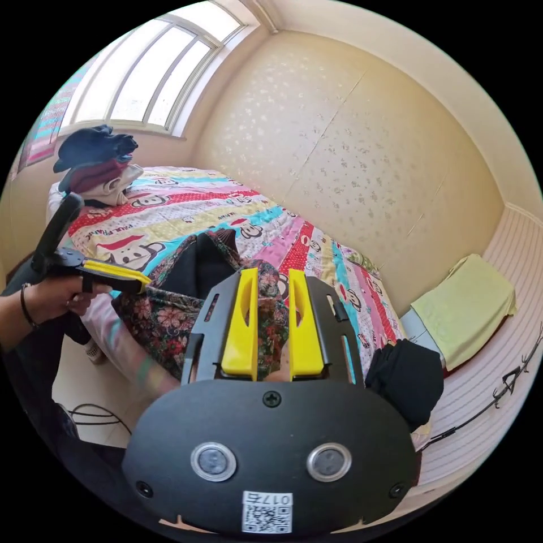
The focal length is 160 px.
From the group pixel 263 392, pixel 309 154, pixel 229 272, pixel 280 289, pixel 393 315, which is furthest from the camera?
pixel 309 154

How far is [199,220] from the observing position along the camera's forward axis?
2.207ft

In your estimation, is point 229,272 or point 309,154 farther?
point 309,154

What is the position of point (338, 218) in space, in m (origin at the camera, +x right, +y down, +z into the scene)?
(0.740, -0.639, 1.572)

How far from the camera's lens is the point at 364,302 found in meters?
0.888

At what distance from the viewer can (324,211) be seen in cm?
158.1

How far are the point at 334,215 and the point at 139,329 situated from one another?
1811 mm

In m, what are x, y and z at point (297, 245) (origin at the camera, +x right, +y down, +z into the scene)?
(0.185, -0.215, 1.060)

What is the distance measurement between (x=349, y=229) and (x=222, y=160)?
5.646ft

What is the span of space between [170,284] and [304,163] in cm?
173.7

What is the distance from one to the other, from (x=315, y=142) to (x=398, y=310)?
2.410m

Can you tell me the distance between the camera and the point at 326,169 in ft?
4.499

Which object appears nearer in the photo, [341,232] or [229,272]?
[229,272]

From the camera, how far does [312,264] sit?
35.36 inches

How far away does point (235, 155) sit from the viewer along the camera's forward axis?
1.518 meters

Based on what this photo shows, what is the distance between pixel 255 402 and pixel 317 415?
0.84 inches

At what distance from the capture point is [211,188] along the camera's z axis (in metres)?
1.083

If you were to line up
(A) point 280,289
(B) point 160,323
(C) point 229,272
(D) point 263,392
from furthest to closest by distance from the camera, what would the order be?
(A) point 280,289, (C) point 229,272, (B) point 160,323, (D) point 263,392

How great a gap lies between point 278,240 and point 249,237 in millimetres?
224

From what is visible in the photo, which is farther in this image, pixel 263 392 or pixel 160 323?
pixel 160 323

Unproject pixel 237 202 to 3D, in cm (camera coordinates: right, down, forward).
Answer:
(-24.9, -56.1, 110.6)

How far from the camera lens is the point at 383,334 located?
0.706 meters

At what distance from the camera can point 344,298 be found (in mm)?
784
